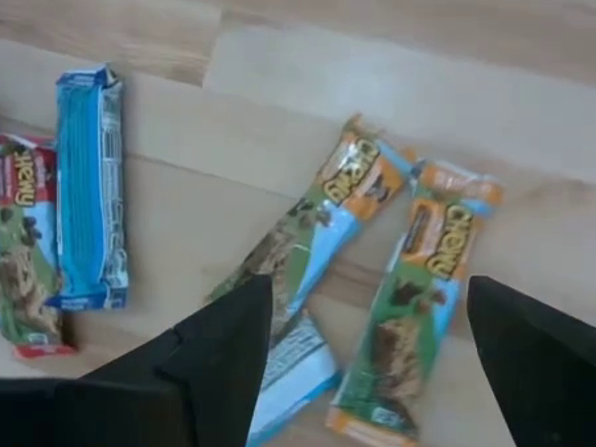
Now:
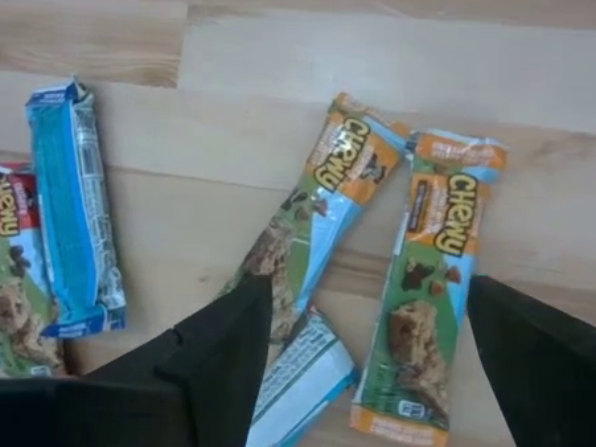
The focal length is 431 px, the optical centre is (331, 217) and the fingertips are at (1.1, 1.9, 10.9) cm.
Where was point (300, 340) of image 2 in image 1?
[289, 340]
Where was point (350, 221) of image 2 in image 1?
[351, 235]
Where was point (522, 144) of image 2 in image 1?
[518, 184]
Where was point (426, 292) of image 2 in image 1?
[412, 309]
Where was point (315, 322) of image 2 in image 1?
[305, 324]
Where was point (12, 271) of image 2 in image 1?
[23, 240]
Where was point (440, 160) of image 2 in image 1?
[441, 189]
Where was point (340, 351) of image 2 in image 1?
[325, 354]
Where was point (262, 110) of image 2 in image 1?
[280, 119]
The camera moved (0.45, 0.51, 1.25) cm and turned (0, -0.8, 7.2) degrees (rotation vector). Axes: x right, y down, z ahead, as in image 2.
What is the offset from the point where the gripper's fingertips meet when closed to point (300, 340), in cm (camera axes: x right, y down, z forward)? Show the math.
Same point in image 1: (289, 340)
Lens distortion: small
With the camera's turn undone = (289, 340) rotated by (0, 0.8, -7.2) degrees = (311, 344)
Disparity in x = 311 - 300 = 11 px
Pixels from centre = 311 - 331 = -20 px
Depth = (focal length * move right - pixels from centre * move ahead) / disparity = (431 * 0.45 - (-20) * 1.25) / 11 = (193.95 - (-25)) / 11 = 218.95 / 11 = 19.9 cm
Right of the camera = (x - centre x) * depth / focal length = (300 - 331) * 19.9 / 431 = -1.4 cm
Down from the camera = (y - centre y) * depth / focal length = (340 - 217) * 19.9 / 431 = 5.7 cm
Offset = (right, down, depth) - fingertips = (-1.4, 5.7, 19.9) - (1.1, 1.9, 10.9) = (-2.5, 3.8, 9.0) cm
Between the fingers? no
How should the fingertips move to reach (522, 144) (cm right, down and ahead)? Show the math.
Same point in image 1: (518, 184)
Lens distortion: small
With the camera's turn undone = (518, 184) rotated by (0, 0.8, -7.2) degrees = (520, 160)
Disparity in y = 160 - 144 = 16 px
Pixels from centre = 160 - 217 = -57 px
Depth = (focal length * move down - pixels from centre * move ahead) / disparity = (431 * 0.51 - (-57) * 1.25) / 16 = (219.81 - (-71.25)) / 16 = 291.06 / 16 = 18.2 cm
Right of the camera = (x - centre x) * depth / focal length = (522 - 331) * 18.2 / 431 = 8.1 cm
Down from the camera = (y - centre y) * depth / focal length = (144 - 217) * 18.2 / 431 = -3.1 cm
Offset = (right, down, depth) - fingertips = (8.1, -3.1, 18.2) - (1.1, 1.9, 10.9) = (7.0, -5.0, 7.3) cm
Between the fingers? no
